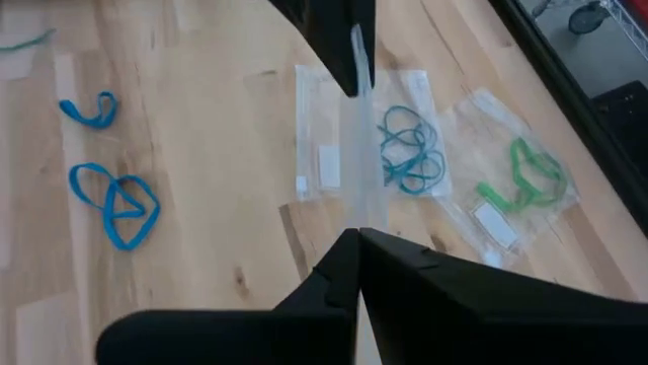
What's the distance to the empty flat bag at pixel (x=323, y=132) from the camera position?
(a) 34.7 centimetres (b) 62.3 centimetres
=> a
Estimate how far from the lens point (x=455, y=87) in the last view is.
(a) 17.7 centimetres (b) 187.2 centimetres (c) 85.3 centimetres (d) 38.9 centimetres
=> d
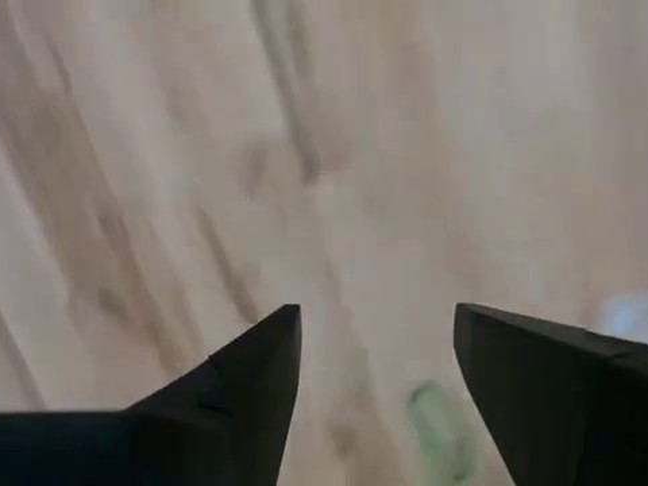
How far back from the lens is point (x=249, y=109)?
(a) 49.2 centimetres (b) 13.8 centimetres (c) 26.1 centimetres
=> c
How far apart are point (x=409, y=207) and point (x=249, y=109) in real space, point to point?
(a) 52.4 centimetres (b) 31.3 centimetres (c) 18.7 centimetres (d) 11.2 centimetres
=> d
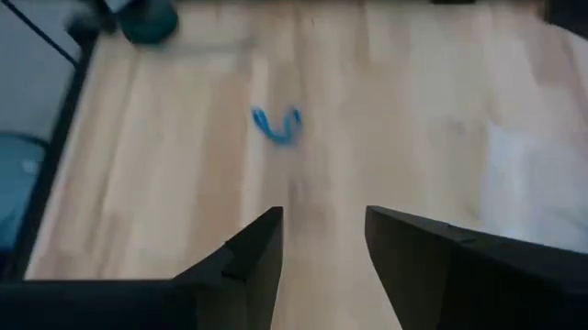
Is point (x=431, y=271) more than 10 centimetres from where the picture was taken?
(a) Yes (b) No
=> b
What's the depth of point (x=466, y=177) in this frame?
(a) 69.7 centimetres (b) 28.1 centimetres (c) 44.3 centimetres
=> b
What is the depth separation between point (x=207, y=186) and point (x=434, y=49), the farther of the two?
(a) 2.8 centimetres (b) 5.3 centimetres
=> b
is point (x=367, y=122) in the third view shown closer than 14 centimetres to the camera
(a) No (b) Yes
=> a
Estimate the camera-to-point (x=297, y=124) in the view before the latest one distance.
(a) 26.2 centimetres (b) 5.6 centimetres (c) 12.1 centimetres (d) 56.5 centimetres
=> a
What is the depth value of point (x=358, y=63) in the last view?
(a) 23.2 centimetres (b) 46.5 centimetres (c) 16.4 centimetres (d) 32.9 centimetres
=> d
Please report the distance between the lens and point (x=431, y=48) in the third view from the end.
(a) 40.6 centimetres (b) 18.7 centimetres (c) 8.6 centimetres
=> a
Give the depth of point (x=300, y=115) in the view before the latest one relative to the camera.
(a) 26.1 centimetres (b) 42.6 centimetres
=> a
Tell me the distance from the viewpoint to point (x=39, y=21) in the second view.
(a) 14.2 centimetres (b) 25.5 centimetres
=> b
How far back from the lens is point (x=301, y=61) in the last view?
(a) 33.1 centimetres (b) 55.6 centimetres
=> a
